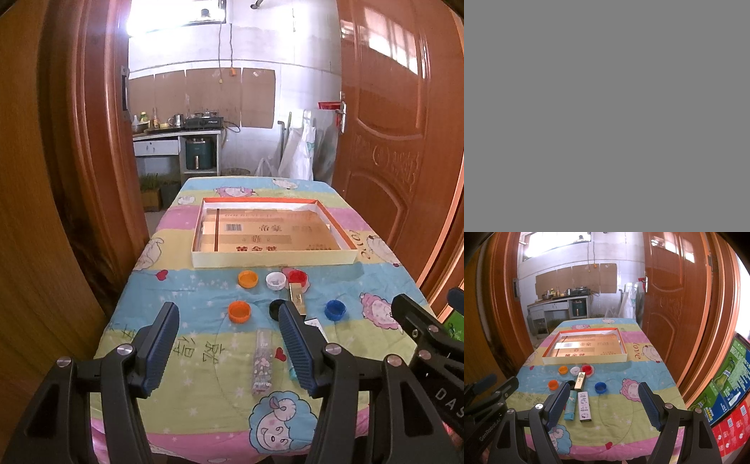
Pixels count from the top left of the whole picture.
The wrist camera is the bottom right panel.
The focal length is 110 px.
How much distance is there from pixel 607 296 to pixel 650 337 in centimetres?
147.1

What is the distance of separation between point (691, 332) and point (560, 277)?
7.934 ft

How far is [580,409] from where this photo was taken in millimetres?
220

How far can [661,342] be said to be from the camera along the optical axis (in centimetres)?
81.3

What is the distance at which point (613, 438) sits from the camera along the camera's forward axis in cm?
17.2

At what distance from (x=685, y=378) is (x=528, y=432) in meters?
0.802

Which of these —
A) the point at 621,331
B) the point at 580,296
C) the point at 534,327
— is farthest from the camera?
the point at 534,327

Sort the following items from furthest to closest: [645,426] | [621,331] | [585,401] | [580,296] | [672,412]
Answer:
[580,296]
[621,331]
[585,401]
[645,426]
[672,412]

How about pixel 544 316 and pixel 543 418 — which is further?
pixel 544 316

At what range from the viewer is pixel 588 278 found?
1.818 m

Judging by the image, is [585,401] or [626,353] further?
[626,353]

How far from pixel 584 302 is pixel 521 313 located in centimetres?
159.3

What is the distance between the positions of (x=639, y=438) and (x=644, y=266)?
8.411 feet

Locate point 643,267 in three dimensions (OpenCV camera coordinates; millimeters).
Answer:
(792, -1782, 1642)

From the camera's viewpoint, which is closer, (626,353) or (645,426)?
(645,426)

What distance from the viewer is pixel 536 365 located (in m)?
0.355

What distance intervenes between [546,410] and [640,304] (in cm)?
186.9

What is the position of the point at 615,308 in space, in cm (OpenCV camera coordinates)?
(20.8, -93.6, 213.5)

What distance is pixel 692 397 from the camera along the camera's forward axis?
1.553 feet

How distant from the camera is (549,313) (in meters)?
1.859

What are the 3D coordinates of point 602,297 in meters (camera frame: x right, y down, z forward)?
(-0.052, -1.146, 2.010)

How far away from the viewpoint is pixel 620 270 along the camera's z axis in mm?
1720

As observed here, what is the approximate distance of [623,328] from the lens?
621mm
